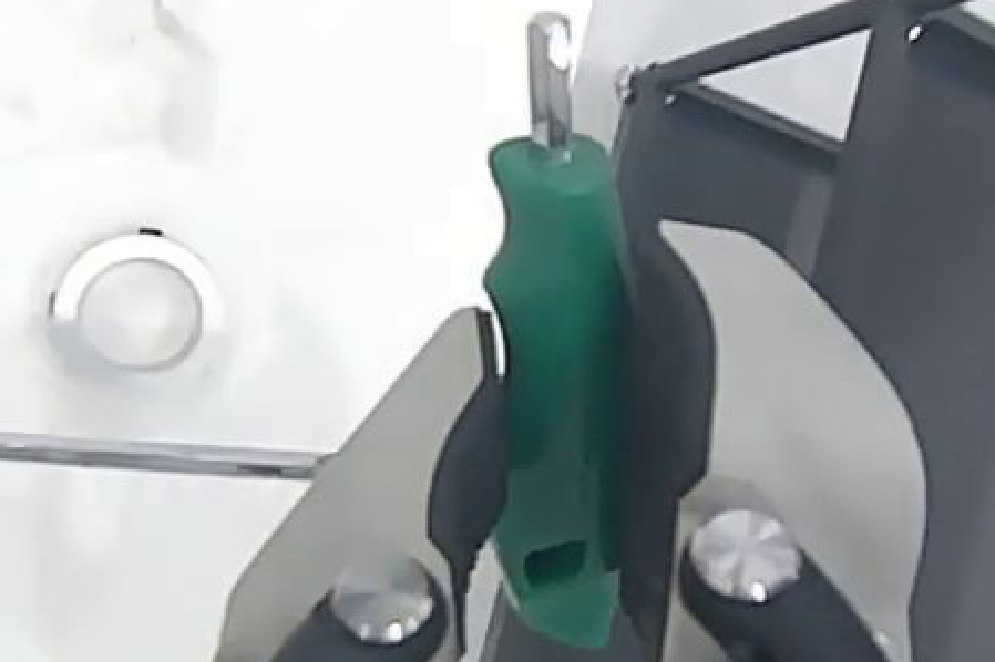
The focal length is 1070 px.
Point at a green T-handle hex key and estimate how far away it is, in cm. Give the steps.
Position in the image: (552, 277)
Endpoints: (501, 331), (628, 331)
Span in the image = 628 - 501 = 127 px
True span: about 1.4 cm
Depth = focal length * true span / span in the image = 1070 * 1.4 / 127 = 11.8 cm
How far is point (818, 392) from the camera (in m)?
0.105
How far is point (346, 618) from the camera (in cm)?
8.4
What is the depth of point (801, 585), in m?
0.085
